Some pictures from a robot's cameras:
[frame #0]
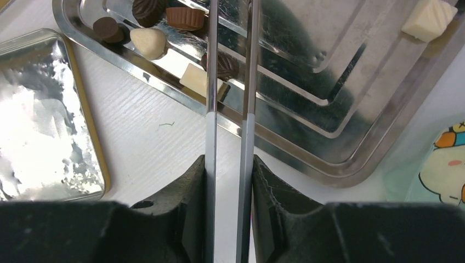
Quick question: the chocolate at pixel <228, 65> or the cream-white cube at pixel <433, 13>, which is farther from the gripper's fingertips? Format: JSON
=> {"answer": "cream-white cube"}
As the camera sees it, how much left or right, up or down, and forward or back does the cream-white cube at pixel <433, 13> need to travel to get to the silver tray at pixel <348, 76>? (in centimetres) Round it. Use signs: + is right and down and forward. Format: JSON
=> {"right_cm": -6, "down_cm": 4, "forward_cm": 3}
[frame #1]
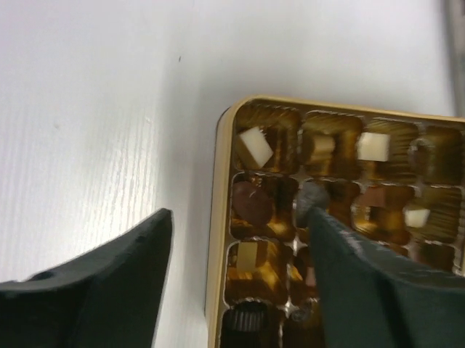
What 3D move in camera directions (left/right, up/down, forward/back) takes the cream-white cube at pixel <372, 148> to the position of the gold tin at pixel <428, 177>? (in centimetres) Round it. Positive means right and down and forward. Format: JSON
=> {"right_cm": 4, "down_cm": 2, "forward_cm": 1}
